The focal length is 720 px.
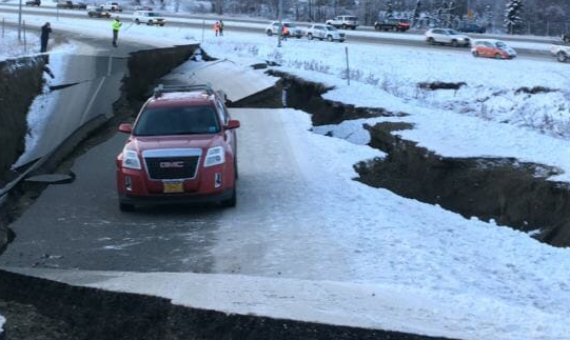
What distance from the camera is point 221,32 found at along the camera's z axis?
6221cm

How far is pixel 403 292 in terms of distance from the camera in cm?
759

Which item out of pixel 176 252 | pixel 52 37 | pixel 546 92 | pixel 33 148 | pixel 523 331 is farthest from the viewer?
pixel 52 37

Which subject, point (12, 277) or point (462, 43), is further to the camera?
point (462, 43)

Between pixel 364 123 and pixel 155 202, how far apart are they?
450 inches

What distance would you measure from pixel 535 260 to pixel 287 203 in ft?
13.5

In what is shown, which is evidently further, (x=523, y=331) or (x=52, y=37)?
(x=52, y=37)

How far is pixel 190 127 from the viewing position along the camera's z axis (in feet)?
40.6

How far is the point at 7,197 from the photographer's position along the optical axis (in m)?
13.5

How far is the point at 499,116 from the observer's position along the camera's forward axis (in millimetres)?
28445

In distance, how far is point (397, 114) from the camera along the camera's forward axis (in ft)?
74.8

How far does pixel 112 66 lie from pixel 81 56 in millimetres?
1316

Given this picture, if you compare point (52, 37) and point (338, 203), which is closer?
point (338, 203)

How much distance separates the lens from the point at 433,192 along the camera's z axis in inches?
650

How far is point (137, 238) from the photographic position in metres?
10.2

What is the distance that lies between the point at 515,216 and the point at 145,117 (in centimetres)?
755

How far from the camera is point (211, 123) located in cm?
1246

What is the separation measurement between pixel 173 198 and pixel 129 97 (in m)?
19.4

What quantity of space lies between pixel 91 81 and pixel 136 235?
16332mm

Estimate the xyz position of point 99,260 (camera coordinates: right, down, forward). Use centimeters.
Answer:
(-232, 113, 894)

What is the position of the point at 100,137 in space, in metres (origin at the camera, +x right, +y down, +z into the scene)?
(-5.41, -0.96, 20.97)

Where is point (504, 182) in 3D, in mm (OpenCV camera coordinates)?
(4554, 264, 15422)

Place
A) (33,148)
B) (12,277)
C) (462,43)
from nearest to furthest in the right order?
(12,277), (33,148), (462,43)
